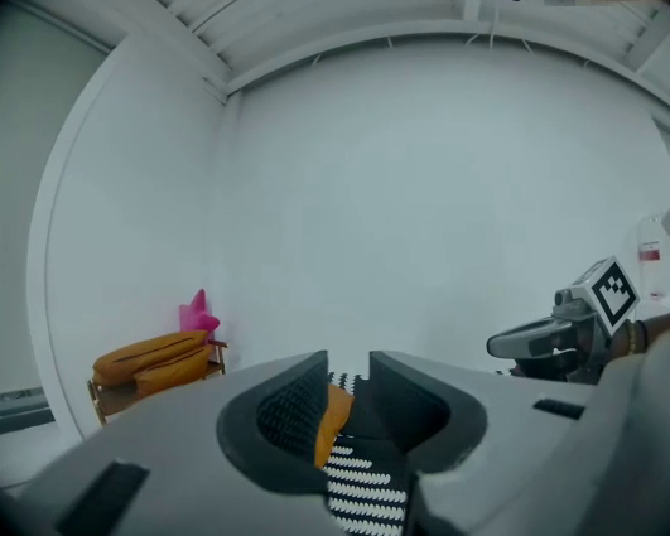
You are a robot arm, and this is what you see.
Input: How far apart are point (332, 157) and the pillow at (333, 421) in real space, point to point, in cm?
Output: 124
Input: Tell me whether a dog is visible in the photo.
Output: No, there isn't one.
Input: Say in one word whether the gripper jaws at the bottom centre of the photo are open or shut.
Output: Open
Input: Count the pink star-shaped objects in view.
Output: Just one
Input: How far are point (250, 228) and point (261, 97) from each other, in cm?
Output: 111
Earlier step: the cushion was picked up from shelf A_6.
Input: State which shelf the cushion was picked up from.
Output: The cushion was picked up from shelf A_6.
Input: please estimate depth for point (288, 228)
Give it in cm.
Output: 99
